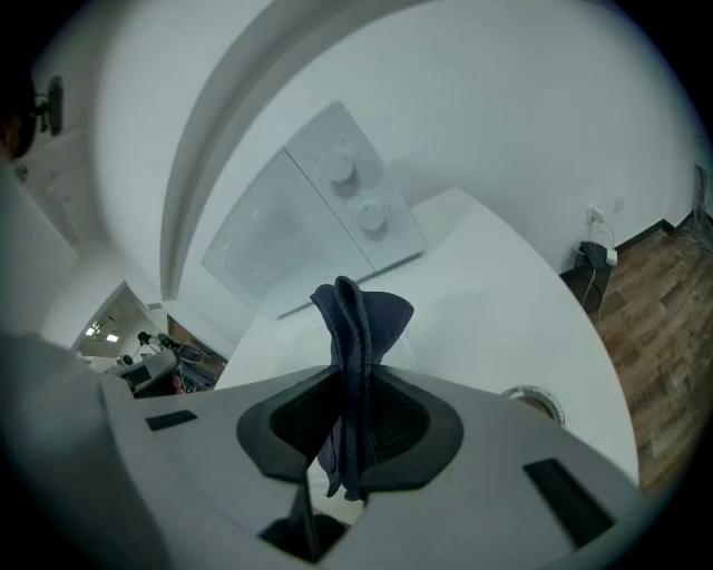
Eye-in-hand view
**Could you estimate how far the surface at <371, 254> is from the camera? [inches]**
11

**camera to the surface at <431, 156> distance pls
[inches]**
17

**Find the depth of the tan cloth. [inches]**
Not visible.

**Do you have the cloth in sight?**
Yes.

